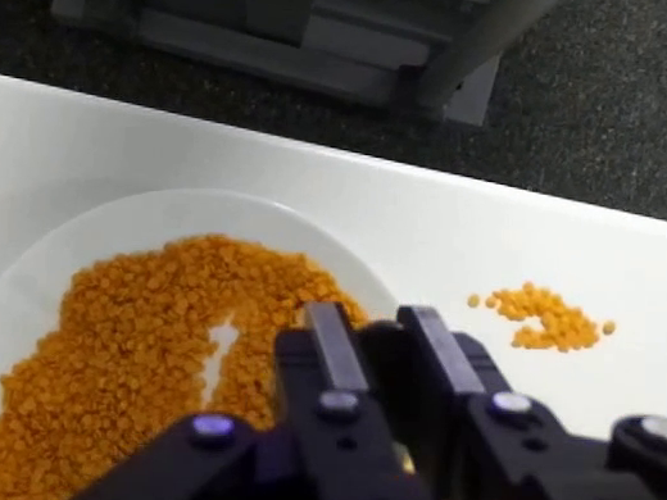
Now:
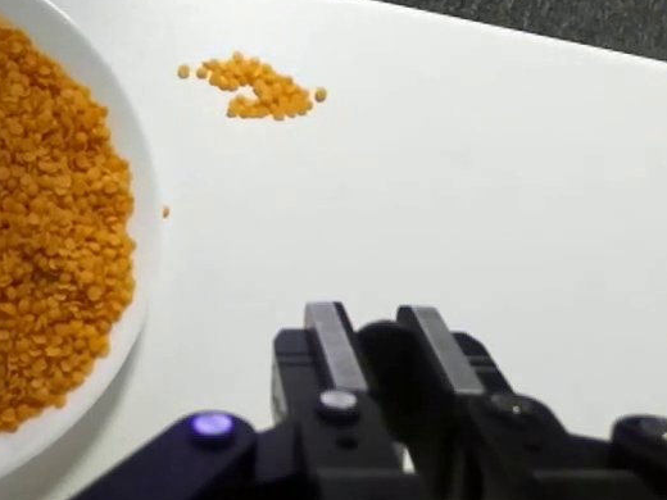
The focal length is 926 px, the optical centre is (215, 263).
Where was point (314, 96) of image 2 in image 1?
[602, 329]
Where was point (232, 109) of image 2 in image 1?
[518, 339]
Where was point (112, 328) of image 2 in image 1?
out of view
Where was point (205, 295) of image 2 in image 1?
out of view
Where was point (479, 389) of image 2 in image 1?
on the gripper
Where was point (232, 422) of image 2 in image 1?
on the gripper
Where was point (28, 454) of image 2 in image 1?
out of view
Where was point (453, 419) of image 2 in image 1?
on the gripper
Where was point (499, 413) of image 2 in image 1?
on the gripper
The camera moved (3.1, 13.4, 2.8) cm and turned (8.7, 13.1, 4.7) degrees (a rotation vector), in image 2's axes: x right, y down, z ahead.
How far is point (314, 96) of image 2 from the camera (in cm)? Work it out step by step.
In image 1: (602, 329)
Lens distortion: small
Without the rotation = (602, 329) rotated by (-8.7, -13.1, -4.7) degrees = (386, 442)
Shift in y = 442 − 96 = 346 px
Pixels from centre = 442 − 263 = 179 px
Depth = (focal length × move down − pixels from centre × move ahead) / shift = (926 × 13.4 − 179 × 2.8) / 346 = (12408.4 − 501.2) / 346 = 11907.2 / 346 = 34.4 cm
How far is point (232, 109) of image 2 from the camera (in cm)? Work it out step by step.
In image 1: (518, 339)
Lens distortion: small
Without the rotation = (518, 339) rotated by (-8.7, -13.1, -4.7) degrees = (311, 461)
Shift in y = 461 − 109 = 352 px
Pixels from centre = 461 − 263 = 198 px
Depth = (focal length × move down − pixels from centre × move ahead) / shift = (926 × 13.4 − 198 × 2.8) / 352 = (12408.4 − 554.4) / 352 = 11854 / 352 = 33.7 cm
